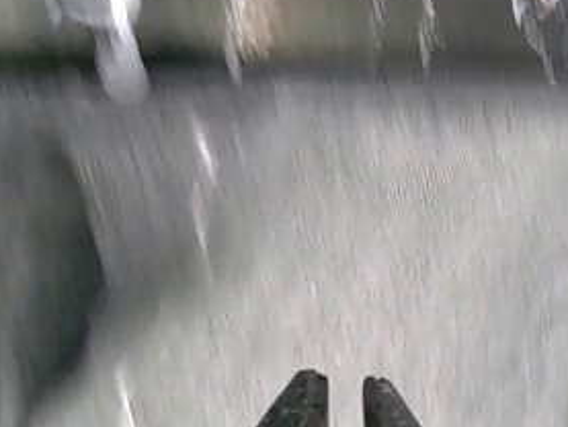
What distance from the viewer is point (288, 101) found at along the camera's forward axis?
175mm

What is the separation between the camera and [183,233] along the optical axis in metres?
0.172

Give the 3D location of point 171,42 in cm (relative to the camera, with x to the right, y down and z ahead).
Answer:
(-2.1, -3.2, 15.6)

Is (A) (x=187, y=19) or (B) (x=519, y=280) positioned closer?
(A) (x=187, y=19)

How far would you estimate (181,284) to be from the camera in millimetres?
177

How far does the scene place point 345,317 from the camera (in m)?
0.208

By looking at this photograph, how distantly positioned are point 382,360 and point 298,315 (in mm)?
37

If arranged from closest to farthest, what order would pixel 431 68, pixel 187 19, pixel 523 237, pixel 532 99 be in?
pixel 187 19 → pixel 431 68 → pixel 532 99 → pixel 523 237

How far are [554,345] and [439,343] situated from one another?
2.35 inches

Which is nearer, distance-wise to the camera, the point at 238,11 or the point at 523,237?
the point at 238,11

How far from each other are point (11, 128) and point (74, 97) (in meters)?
0.012

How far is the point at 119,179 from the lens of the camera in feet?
0.527

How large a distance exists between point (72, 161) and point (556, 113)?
0.137m

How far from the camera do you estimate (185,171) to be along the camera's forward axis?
16.7 cm

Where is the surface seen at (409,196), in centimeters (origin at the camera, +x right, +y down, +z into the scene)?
(3.2, -0.4, 20.4)

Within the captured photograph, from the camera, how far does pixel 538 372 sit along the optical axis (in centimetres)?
27.0

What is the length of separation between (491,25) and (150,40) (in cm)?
8.9

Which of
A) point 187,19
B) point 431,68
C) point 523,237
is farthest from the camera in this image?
point 523,237

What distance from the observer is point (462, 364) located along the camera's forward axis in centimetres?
24.4

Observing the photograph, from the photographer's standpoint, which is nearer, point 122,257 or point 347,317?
point 122,257

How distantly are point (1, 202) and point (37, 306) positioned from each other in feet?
0.076

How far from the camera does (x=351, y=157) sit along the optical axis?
19.0 centimetres

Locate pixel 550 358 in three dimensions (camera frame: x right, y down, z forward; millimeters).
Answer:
(94, 51, 272)
